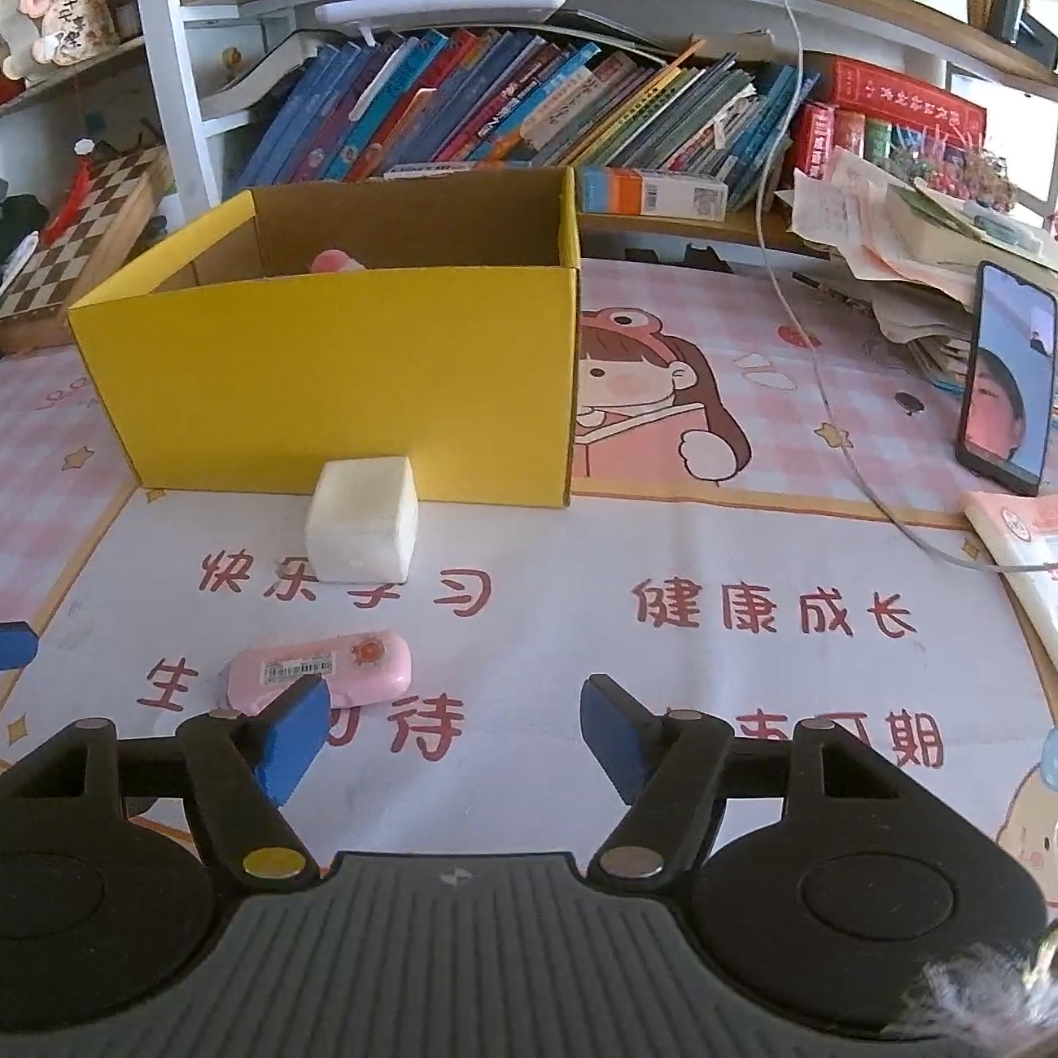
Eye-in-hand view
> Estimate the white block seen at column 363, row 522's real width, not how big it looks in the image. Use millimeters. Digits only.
48
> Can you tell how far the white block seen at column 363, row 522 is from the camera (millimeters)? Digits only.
244
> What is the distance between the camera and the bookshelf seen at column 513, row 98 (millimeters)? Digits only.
486
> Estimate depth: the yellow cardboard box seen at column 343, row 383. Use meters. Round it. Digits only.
0.25
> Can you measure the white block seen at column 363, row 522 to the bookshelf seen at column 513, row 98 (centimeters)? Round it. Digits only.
51
